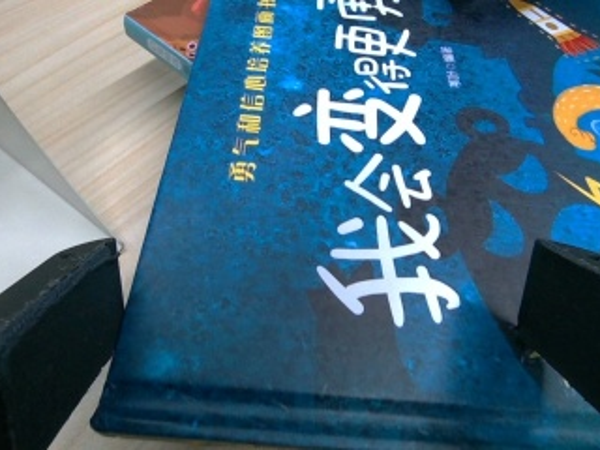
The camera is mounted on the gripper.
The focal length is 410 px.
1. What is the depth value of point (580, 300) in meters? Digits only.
0.073
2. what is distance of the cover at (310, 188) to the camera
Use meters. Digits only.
0.101
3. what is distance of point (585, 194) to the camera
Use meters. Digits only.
0.109
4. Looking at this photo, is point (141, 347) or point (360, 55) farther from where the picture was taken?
point (360, 55)
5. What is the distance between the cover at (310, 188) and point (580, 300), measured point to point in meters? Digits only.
0.059
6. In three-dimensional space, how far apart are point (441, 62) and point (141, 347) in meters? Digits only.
0.131
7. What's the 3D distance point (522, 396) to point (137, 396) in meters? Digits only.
0.073
